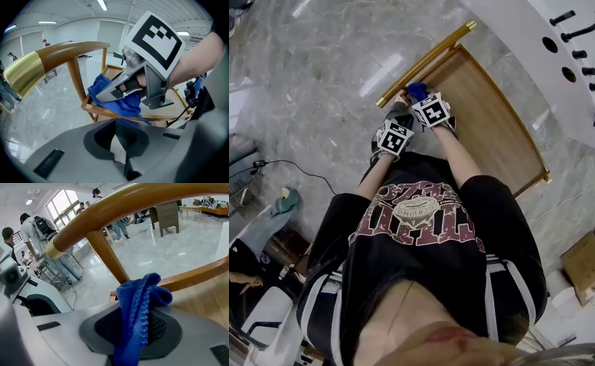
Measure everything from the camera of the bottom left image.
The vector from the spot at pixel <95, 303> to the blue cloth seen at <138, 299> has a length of 116.0cm.
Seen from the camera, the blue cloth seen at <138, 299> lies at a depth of 7.3cm.
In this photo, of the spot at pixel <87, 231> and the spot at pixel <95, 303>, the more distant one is the spot at pixel <95, 303>.
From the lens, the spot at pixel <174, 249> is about 101.9cm away.
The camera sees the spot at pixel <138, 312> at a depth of 7.0cm.
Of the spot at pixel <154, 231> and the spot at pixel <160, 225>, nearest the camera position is the spot at pixel <160, 225>.
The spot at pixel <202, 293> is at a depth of 6.4cm.
